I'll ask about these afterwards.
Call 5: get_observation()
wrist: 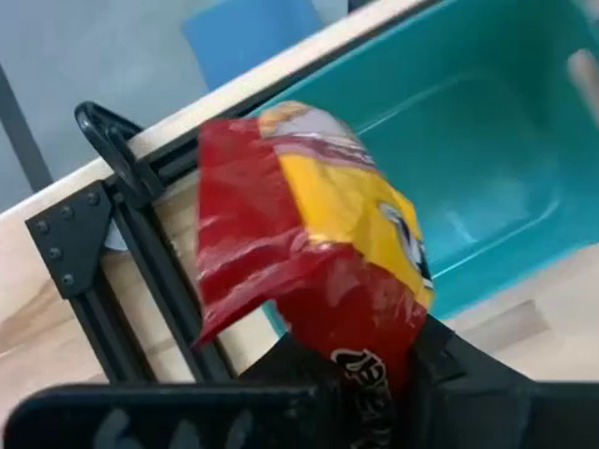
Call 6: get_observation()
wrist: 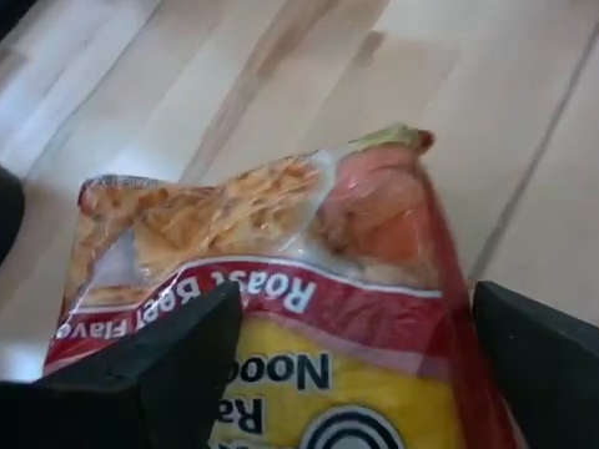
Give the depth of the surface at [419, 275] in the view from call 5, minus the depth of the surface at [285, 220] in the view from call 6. -3.6 centimetres
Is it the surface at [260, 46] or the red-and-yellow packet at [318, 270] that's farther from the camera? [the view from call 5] the surface at [260, 46]
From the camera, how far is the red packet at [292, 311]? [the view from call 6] about 9.6 centimetres
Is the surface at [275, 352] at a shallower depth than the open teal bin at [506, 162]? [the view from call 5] yes
